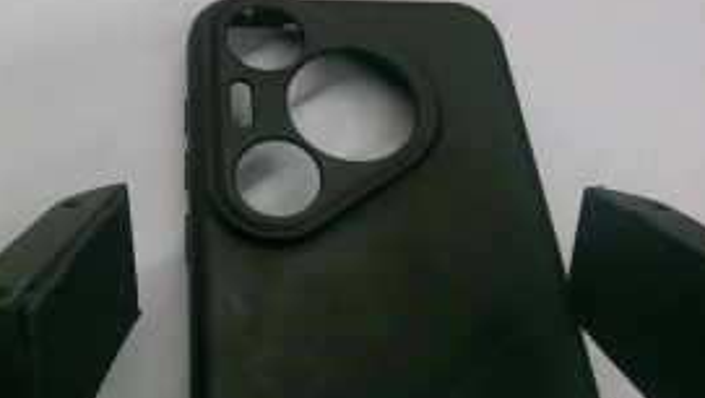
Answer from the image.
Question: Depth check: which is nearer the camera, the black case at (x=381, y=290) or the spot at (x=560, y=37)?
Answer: Between the black case at (x=381, y=290) and the spot at (x=560, y=37), the one that comes first in depth is the black case at (x=381, y=290).

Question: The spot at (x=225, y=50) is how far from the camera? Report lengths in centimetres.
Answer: Relative to the camera, the spot at (x=225, y=50) sits at a depth of 12.7 centimetres.

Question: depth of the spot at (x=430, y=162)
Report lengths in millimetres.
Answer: From the viewpoint of this photo, the spot at (x=430, y=162) is 127 millimetres away.

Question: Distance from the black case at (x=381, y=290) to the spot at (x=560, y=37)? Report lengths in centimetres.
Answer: The 3D distance between the spot at (x=560, y=37) and the black case at (x=381, y=290) comes to 9.7 centimetres.

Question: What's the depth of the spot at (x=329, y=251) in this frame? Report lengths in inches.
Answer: The spot at (x=329, y=251) is at a depth of 4.5 inches.

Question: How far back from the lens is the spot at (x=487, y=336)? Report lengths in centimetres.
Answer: The spot at (x=487, y=336) lies at roughly 11.3 centimetres from the camera.

